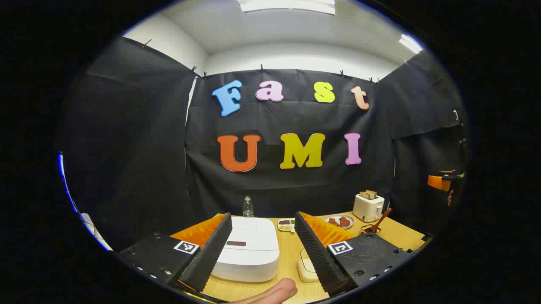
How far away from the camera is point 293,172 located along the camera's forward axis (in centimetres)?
91.6

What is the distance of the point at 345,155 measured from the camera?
907 mm

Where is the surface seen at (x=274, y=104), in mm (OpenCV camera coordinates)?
(33, -391, 939)

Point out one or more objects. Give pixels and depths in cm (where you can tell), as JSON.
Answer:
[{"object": "wooden table", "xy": [291, 255], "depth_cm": 36.5}, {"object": "white rice cooker", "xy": [248, 249]}, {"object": "spoon", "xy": [373, 228]}, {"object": "small cream container", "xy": [307, 269]}]

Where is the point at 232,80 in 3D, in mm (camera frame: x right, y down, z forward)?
(-312, -671, 949)

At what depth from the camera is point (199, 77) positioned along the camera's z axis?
3.073ft

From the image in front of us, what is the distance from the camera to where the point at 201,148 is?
0.91 meters

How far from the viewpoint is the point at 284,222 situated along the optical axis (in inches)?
26.05

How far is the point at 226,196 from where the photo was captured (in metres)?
0.88

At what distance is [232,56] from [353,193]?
2083 mm

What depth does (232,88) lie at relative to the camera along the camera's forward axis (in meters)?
0.94

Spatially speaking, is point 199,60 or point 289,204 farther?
point 199,60

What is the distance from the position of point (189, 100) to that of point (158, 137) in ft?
1.51

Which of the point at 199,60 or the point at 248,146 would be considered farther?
the point at 199,60

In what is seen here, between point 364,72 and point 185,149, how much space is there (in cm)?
185.3

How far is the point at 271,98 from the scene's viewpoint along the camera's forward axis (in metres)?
0.94

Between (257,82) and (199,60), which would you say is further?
(199,60)

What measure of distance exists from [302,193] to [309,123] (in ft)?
1.84
